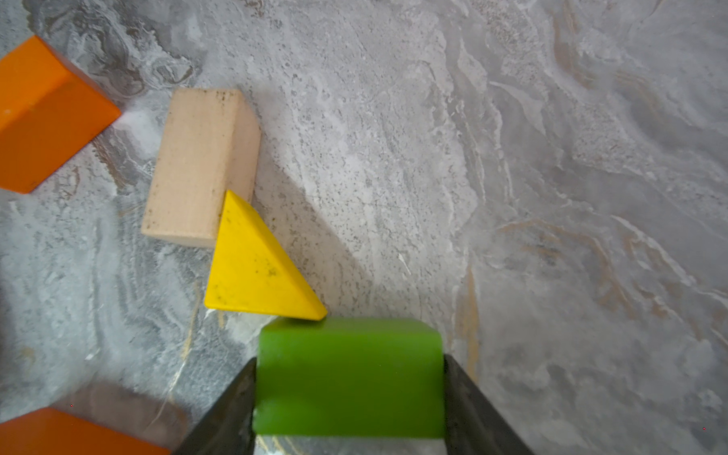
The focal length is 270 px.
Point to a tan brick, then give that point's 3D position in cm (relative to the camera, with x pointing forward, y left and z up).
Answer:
(199, 164), at (10.2, 6.5, 2.3)

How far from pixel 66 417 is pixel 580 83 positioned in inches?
11.07

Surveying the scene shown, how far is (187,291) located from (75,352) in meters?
0.051

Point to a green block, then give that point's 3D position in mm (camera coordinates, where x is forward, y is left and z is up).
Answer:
[352, 398], at (87, 4, -50)

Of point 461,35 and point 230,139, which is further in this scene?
point 461,35

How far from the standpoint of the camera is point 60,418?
0.104 meters

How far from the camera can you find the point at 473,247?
0.129 metres

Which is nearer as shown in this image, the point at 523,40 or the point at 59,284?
the point at 59,284

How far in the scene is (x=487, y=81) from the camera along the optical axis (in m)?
0.148

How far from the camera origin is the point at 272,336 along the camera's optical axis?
89mm

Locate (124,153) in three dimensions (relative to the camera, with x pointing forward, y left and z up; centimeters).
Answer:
(13.3, 12.4, 3.6)

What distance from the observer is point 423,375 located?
8.9cm

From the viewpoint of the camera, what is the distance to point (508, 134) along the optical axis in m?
0.142

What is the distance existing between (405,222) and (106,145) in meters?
0.158

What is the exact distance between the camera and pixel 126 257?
0.122 metres

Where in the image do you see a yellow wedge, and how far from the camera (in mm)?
[253, 269], 96 mm

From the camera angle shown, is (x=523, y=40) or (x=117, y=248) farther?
(x=523, y=40)

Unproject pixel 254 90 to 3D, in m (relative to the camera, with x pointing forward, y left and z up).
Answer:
(0.143, 0.060, 0.070)

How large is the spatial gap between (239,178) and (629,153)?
0.190 m

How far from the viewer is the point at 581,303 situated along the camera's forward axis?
0.411 feet
